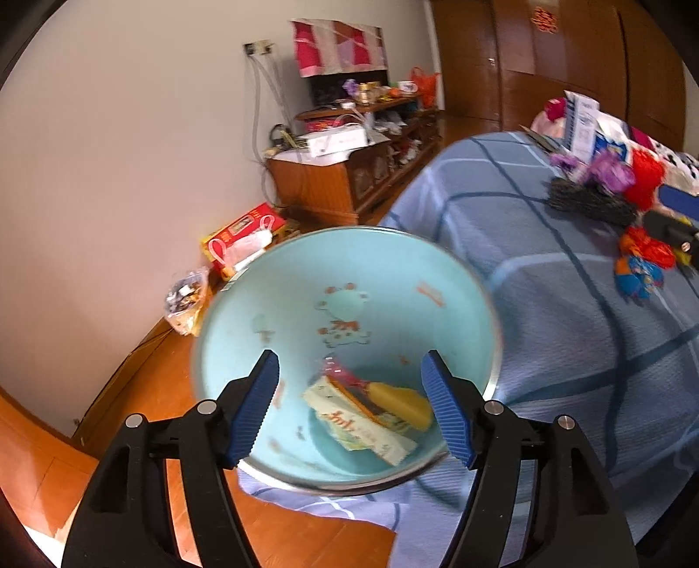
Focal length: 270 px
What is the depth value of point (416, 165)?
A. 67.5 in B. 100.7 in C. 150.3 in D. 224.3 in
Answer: A.
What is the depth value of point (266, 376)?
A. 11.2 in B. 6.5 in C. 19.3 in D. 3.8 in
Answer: D.
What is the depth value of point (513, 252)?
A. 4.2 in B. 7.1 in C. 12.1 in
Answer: B.
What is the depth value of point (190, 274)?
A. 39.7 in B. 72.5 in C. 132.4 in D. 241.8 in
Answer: A.
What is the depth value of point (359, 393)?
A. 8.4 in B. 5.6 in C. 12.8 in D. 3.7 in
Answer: C.
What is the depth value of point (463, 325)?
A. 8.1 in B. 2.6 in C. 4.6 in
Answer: A.
